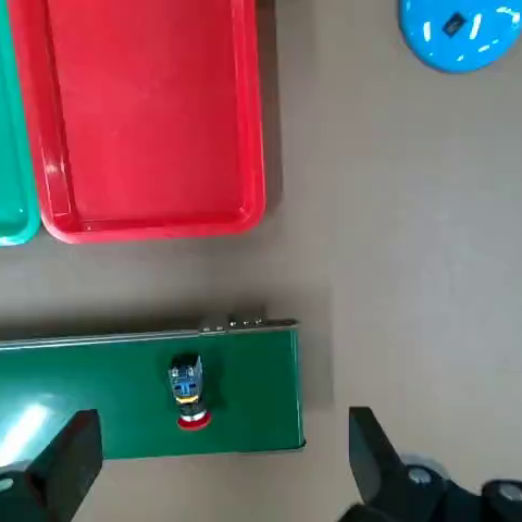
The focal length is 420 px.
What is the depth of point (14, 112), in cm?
47.2
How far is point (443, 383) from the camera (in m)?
0.559
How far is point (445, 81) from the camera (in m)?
0.486
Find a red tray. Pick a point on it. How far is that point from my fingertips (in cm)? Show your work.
Where the fingertips would meet: at (228, 410), depth ~ 15.6 cm
Red tray: at (139, 87), depth ~ 48.7 cm
Forward = object depth - fingertip depth = 48.7 - 15.6 = 33.1 cm
Right of the fingertips ~ -12.1 cm
Down from the fingertips ~ -25.8 cm
Straight-line distance = sqrt(forward**2 + right**2 + down**2) = sqrt(33.1**2 + (-12.1)**2 + (-25.8)**2) = 43.7 cm
